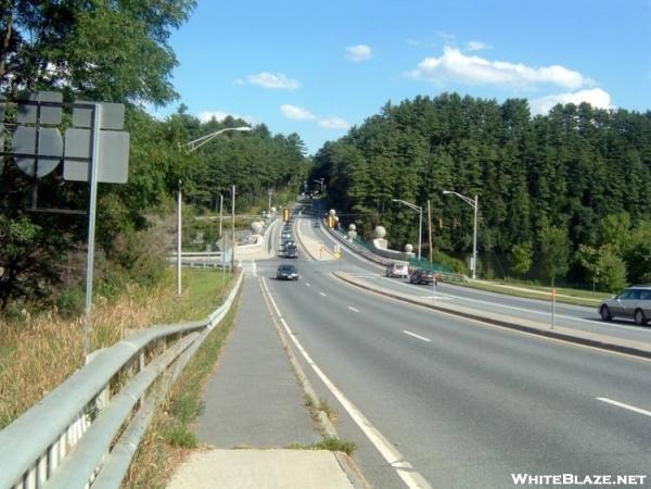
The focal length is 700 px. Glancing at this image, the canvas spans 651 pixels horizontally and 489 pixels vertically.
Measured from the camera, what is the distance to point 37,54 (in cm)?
1638

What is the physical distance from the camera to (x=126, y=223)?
1883 centimetres

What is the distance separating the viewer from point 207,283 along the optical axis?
50781mm

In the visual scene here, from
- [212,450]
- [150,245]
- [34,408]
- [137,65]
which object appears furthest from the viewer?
[150,245]

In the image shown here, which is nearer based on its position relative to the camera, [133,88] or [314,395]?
[314,395]

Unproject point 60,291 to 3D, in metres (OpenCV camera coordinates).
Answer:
(-9.18, 1.63, 24.27)

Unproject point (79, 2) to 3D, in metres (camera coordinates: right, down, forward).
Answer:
(-5.40, -5.31, 15.42)

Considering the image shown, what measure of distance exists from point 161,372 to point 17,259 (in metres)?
15.4

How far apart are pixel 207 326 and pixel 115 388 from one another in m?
10.0

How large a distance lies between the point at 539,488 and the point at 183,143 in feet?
50.4

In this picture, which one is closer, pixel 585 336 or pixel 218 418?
pixel 218 418

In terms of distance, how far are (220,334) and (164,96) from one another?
639 cm

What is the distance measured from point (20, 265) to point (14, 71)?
254 inches

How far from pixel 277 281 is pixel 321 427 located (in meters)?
54.6

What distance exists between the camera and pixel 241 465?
612cm

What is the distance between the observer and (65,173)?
692 cm

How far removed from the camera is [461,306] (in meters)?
32.9

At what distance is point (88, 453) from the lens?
367cm

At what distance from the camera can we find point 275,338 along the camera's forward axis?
1859 cm

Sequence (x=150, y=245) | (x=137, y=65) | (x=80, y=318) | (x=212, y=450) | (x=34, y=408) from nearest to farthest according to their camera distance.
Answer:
1. (x=34, y=408)
2. (x=212, y=450)
3. (x=80, y=318)
4. (x=137, y=65)
5. (x=150, y=245)

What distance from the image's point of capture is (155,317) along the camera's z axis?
10242mm

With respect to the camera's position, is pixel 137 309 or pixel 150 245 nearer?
pixel 137 309

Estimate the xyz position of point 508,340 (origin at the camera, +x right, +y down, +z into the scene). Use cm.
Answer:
(490, 258, 1881)
